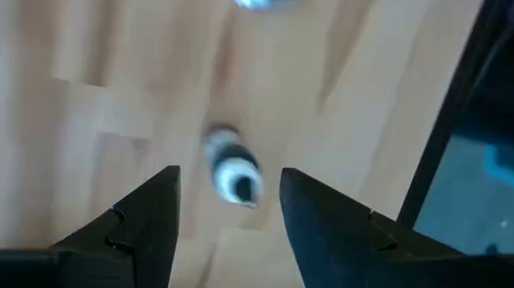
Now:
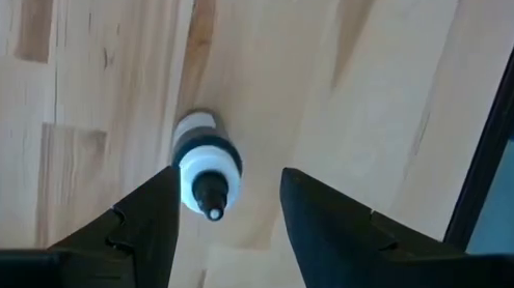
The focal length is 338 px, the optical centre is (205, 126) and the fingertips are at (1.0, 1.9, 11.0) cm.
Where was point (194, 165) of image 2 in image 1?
[229, 171]
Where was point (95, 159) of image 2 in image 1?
[138, 160]
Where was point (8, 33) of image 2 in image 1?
[78, 65]
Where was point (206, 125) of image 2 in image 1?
[230, 139]
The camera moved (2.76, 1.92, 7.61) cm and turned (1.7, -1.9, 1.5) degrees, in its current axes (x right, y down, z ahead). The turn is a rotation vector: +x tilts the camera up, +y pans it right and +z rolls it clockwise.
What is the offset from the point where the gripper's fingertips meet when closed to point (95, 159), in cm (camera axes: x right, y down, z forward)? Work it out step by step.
Same point in image 1: (138, 160)
Lens distortion: small
Without the rotation = (138, 160) rotated by (-1.7, 1.9, -1.5) degrees = (150, 172)
Shift in x = 150 - 95 = 55 px
Pixels from centre = 150 - 205 = -55 px
Depth = (focal length * move right - pixels from centre * move ahead) / shift = (338 * 2.76 - (-55) * 7.61) / 55 = (932.88 - (-418.55)) / 55 = 1351.43 / 55 = 24.6 cm
Right of the camera = (x - centre x) * depth / focal length = (95 - 205) * 24.6 / 338 = -8.0 cm
Down from the camera = (y - centre y) * depth / focal length = (159 - 126) * 24.6 / 338 = 2.4 cm
From the fingertips = (right, down, depth) - fingertips = (-8.0, 2.4, 24.6) - (1.0, 1.9, 11.0) = (-9.0, 0.5, 13.6) cm
Would the fingertips close on that exact spot? no
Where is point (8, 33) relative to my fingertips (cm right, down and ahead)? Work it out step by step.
Same point in image 1: (78, 65)
Lens distortion: small
Without the rotation = (78, 65) rotated by (-1.7, 1.9, -1.5) degrees = (90, 79)
Shift in x = 90 - 8 = 82 px
Pixels from centre = 90 - 205 = -115 px
Depth = (focal length * move right - pixels from centre * move ahead) / shift = (338 * 2.76 - (-115) * 7.61) / 82 = (932.88 - (-875.15)) / 82 = 1808.03 / 82 = 22.0 cm
Right of the camera ≈ -13.0 cm
Down from the camera ≈ -6.2 cm
From the fingertips = (right, down, depth) - fingertips = (-13.0, -6.2, 22.0) - (1.0, 1.9, 11.0) = (-14.0, -8.1, 11.0) cm
Would the fingertips close on that exact spot? no
